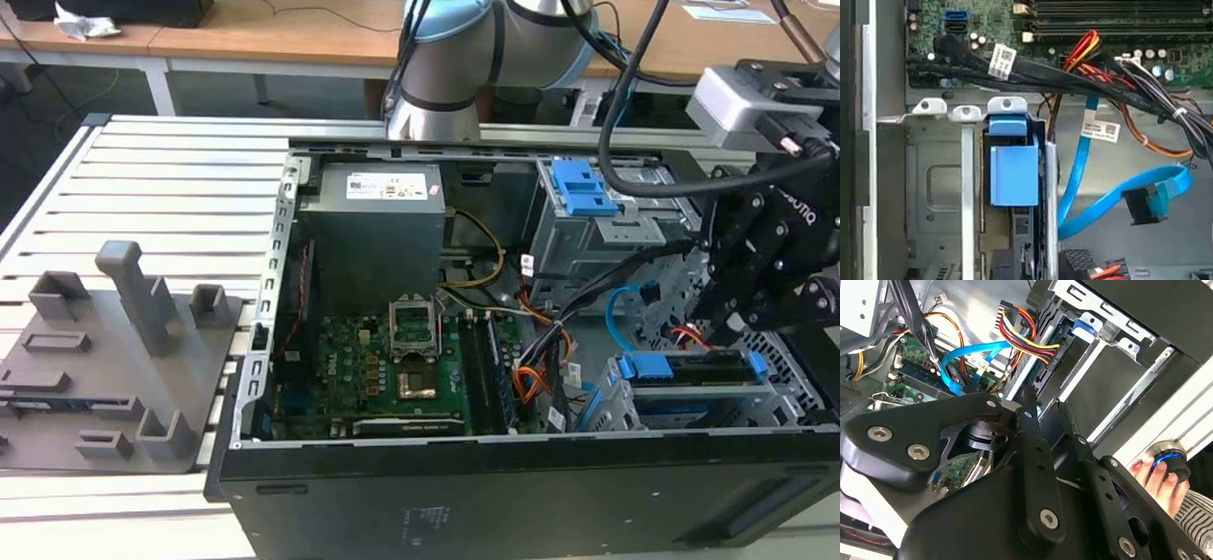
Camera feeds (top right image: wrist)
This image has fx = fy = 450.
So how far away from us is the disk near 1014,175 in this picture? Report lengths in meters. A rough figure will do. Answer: Approximately 0.20 meters.
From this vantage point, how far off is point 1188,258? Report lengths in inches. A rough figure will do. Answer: Looks like 14 inches.
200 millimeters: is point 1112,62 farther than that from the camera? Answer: yes
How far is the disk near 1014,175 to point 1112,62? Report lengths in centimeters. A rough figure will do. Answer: Approximately 13 centimeters.
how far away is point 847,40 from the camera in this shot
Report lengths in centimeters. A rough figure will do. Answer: 18 centimeters from the camera.
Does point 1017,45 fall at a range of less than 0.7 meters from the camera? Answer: yes
